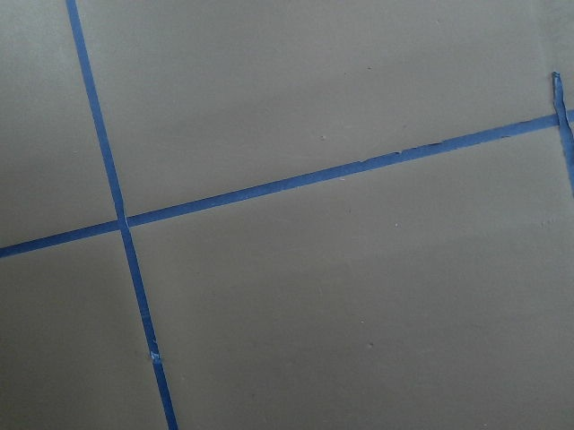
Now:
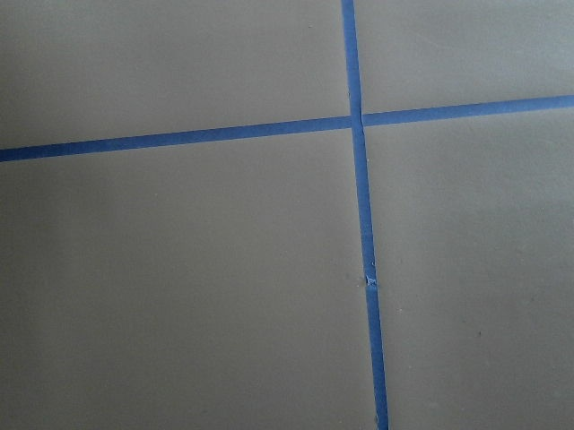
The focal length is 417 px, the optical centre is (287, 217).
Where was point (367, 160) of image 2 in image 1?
[136, 255]
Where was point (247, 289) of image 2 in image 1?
[61, 370]
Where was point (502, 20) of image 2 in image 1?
[228, 120]
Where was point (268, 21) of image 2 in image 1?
[44, 153]
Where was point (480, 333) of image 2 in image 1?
[253, 394]
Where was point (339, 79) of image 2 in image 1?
[104, 191]
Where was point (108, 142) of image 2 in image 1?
out of view
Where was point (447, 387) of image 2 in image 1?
out of view
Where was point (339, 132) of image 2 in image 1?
[110, 234]
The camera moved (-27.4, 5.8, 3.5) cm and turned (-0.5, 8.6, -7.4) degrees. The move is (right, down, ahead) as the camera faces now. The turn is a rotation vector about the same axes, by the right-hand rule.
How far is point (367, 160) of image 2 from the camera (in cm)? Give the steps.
In image 1: (136, 255)
Lens distortion: small
With the camera's turn undone = (136, 255) rotated by (0.5, -8.6, 7.4) degrees = (57, 229)
Disparity in x = 57 - 367 = -310 px
Pixels from centre = 57 - 287 = -230 px
Depth = (focal length · move right - pixels from centre · move ahead) / disparity = (417 · (-27.4) - (-230) · 3.5) / (-310) = (-11425.8 - (-805)) / (-310) = -10620.8 / (-310) = 34.3 cm
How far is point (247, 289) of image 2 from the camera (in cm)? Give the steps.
In image 1: (61, 370)
Lens distortion: small
With the camera's turn undone = (61, 370) rotated by (0.5, -8.6, 7.4) degrees = (-47, 344)
Disparity in x = -47 - 247 = -294 px
Pixels from centre = -47 - 287 = -334 px
Depth = (focal length · move right - pixels from centre · move ahead) / disparity = (417 · (-27.4) - (-334) · 3.5) / (-294) = (-11425.8 - (-1169)) / (-294) = -10256.8 / (-294) = 34.9 cm
